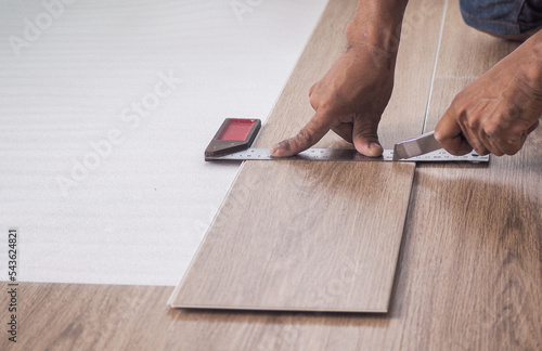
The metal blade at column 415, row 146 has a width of 2.0 cm.
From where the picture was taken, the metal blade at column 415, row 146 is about 104.8 cm away.
